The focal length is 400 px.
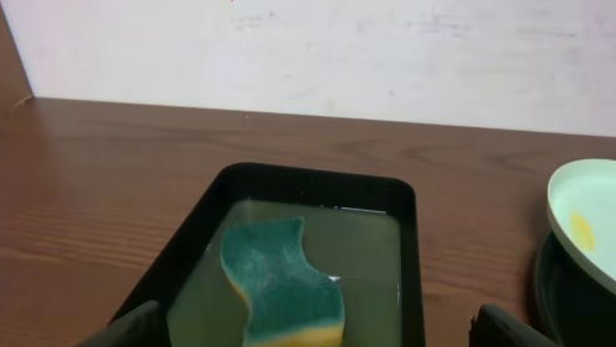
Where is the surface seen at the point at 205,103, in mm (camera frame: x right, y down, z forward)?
(-155, -107, 616)

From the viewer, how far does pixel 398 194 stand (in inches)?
14.77

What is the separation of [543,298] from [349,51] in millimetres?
383

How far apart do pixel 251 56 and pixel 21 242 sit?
352mm

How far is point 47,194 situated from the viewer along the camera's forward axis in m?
0.424

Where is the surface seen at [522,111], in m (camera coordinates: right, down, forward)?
(0.305, -0.088, 0.559)

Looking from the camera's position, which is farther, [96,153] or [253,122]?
[253,122]

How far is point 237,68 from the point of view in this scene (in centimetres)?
57.9

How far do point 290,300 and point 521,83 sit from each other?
458 millimetres

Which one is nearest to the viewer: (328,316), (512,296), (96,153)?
(328,316)

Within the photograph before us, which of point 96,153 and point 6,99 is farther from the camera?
point 6,99

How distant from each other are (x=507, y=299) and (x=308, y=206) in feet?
0.642

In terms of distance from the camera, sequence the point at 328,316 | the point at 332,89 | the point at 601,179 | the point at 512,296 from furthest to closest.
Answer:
the point at 332,89 → the point at 601,179 → the point at 512,296 → the point at 328,316

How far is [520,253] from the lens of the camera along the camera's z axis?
0.349m

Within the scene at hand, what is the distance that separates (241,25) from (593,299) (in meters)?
0.495

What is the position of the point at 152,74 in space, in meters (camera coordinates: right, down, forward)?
(-0.230, -0.146, 0.604)

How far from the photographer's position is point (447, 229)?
0.380 m

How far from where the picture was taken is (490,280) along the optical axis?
0.321 metres

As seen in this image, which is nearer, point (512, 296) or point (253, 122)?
point (512, 296)

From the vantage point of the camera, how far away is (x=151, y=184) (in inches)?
17.42

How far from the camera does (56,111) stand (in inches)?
24.11

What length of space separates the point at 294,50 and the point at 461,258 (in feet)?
1.166

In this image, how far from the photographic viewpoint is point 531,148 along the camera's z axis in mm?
526
